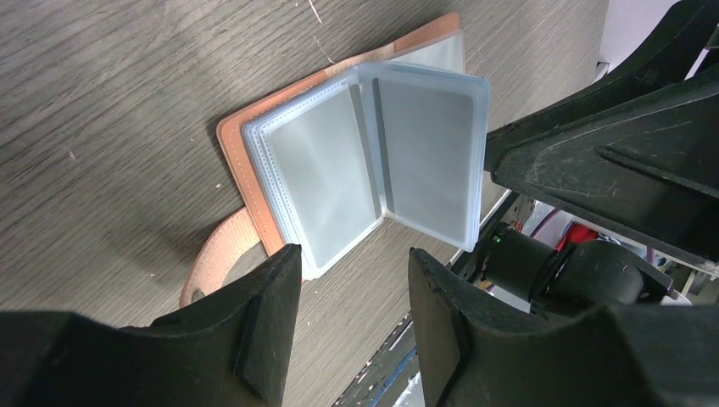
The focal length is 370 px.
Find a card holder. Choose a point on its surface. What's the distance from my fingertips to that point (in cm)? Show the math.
Where the fingertips would meet: pixel (353, 250), depth ≈ 14.9 cm
Card holder: pixel (365, 152), depth ≈ 19.3 cm
Forward = object depth − fingertip depth = 19.3 − 14.9 = 4.4 cm
Right of the fingertips ≈ 0.6 cm
Down from the fingertips ≈ -4.6 cm
Straight-line distance = √(forward² + right² + down²) = √(4.4² + 0.6² + (-4.6)²) = 6.4 cm
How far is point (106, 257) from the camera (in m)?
0.132
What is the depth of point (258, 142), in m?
0.147
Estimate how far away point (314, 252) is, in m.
0.194
